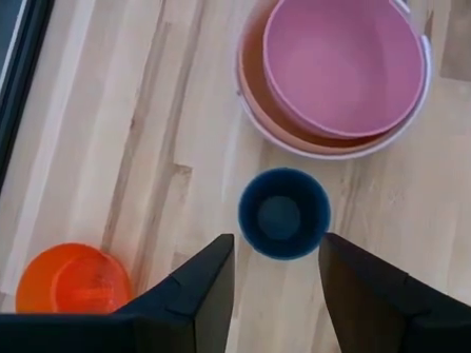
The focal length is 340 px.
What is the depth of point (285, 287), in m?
0.386
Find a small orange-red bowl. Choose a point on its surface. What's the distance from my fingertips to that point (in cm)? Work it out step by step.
Where the fingertips would meet: pixel (271, 252), depth ≈ 11.0 cm
Small orange-red bowl: pixel (72, 279), depth ≈ 40.1 cm
Forward = object depth - fingertip depth = 40.1 - 11.0 = 29.1 cm
Right of the fingertips ≈ -20.9 cm
Down from the fingertips ≈ 8.4 cm
Distance = √(forward² + right² + down²) = √(29.1² + (-20.9)² + 8.4²) = 36.8 cm
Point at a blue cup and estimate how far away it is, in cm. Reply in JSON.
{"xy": [283, 215], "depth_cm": 38.2}
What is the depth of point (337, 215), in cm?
39.0
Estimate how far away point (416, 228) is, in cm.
38.3
